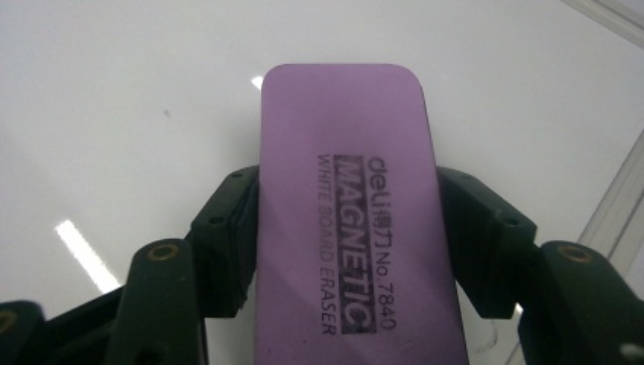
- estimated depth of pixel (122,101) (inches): 5
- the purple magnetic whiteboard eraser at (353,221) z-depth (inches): 3
